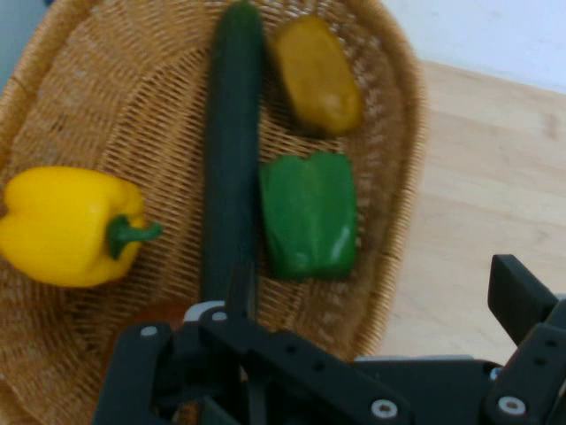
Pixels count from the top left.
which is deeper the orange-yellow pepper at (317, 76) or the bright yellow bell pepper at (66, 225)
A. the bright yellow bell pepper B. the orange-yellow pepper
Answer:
B. the orange-yellow pepper
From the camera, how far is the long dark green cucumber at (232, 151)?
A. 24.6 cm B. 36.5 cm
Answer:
B. 36.5 cm
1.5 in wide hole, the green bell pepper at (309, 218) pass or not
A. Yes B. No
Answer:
B. No
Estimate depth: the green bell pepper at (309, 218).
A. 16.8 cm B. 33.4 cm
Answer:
B. 33.4 cm
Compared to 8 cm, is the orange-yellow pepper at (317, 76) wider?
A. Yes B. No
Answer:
B. No
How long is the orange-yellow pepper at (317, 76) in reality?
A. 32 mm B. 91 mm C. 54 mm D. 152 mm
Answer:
B. 91 mm
